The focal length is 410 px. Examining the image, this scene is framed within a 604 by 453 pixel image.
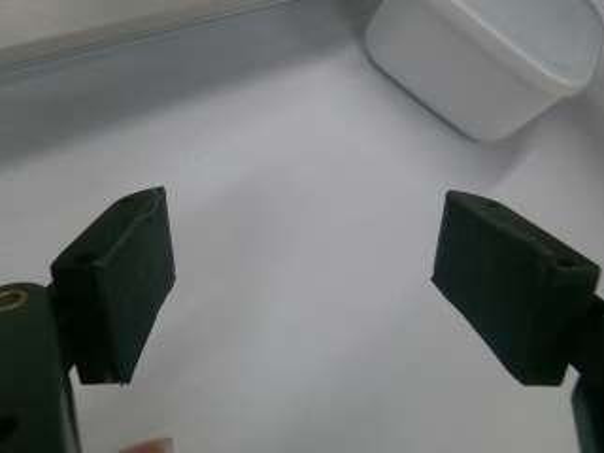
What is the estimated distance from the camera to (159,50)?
0.687ft

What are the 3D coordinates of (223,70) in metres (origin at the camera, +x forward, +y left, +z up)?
(0.220, 0.043, 0.085)

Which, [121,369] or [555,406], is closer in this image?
[121,369]

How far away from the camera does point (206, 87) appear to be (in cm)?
21.1

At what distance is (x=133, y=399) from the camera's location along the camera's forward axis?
141 mm

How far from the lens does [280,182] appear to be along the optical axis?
0.670 feet

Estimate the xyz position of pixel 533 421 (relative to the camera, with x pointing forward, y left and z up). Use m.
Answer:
(0.203, -0.111, -0.094)

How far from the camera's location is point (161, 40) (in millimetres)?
212

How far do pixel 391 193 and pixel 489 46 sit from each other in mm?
105

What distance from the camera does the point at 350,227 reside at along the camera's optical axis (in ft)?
0.69

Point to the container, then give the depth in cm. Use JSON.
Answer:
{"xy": [482, 65], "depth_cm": 25.0}

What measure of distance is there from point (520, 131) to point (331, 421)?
24.8 cm

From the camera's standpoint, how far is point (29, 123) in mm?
167

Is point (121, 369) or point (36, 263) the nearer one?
point (121, 369)

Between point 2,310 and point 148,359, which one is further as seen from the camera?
point 148,359

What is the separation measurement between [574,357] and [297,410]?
109 mm

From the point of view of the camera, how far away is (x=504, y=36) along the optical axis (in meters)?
0.24

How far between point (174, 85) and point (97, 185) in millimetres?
69
